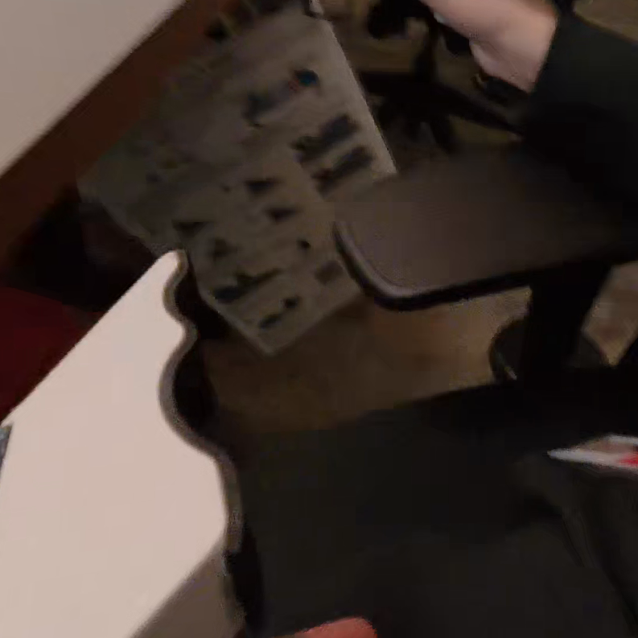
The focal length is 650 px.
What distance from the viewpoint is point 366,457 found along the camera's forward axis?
31.5 centimetres

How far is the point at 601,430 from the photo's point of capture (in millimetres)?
375

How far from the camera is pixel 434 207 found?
29.8 cm

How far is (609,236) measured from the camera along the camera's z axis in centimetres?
28.9

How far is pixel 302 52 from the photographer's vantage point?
0.642 m

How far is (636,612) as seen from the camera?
0.220 meters

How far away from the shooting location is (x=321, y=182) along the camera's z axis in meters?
0.764

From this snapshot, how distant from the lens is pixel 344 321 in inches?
47.89

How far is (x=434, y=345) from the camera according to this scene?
1.197 meters
